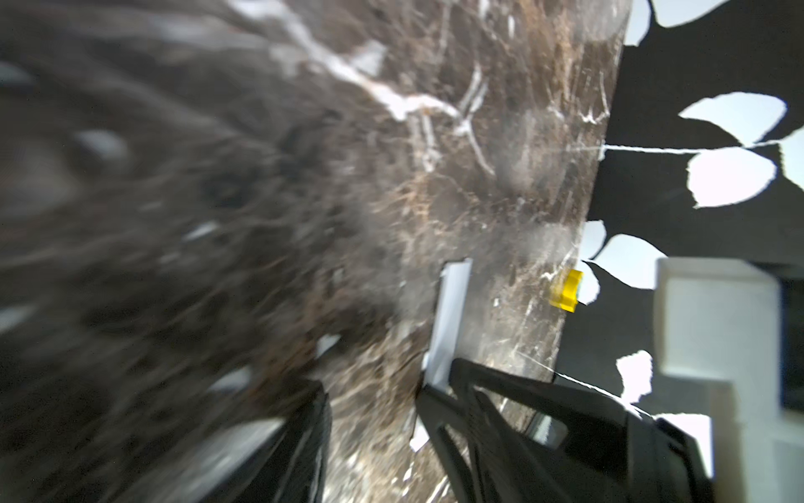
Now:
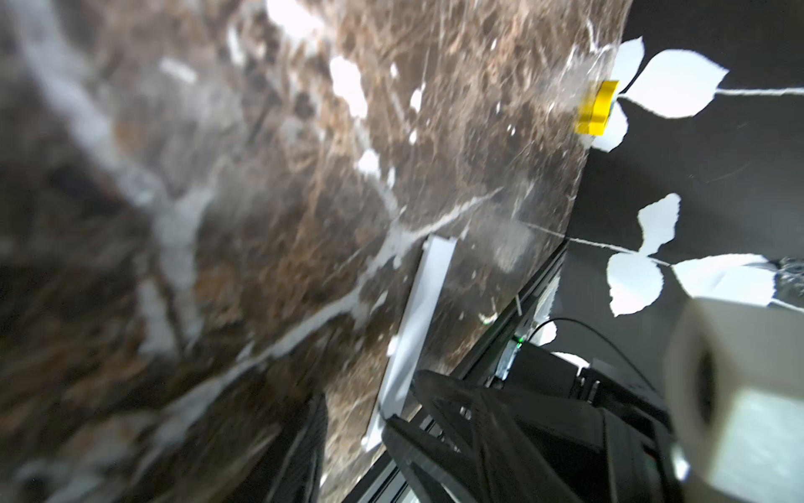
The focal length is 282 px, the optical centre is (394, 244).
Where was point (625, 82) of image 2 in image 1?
[593, 251]
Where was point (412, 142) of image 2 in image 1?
[405, 492]
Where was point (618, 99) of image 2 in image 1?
[588, 264]
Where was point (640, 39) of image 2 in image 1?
[601, 222]
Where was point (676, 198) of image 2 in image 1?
[647, 355]
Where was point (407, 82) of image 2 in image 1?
[402, 473]
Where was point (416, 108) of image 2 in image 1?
[407, 476]
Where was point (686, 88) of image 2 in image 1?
[642, 267]
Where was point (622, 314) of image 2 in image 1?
hidden
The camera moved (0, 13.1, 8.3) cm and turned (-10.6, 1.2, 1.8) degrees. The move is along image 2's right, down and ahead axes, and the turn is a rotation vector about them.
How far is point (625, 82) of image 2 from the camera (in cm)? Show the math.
In image 1: (593, 251)
Lens distortion: small, but non-square pixels can throw off triangulation
Depth ≈ 40.9 cm
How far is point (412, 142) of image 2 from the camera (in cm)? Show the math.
In image 1: (405, 492)
Lens distortion: small, but non-square pixels can throw off triangulation
Depth ≈ 9.6 cm
